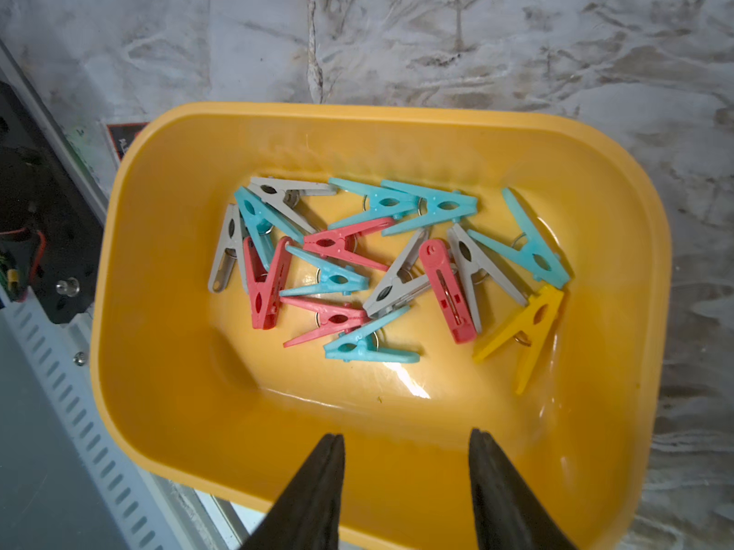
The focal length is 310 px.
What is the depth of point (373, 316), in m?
0.18
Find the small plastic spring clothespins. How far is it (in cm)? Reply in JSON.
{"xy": [336, 245], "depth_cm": 18.4}
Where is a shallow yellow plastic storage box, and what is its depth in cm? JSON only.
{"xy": [175, 390], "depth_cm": 17.4}
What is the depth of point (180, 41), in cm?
22.9
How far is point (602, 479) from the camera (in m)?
0.12
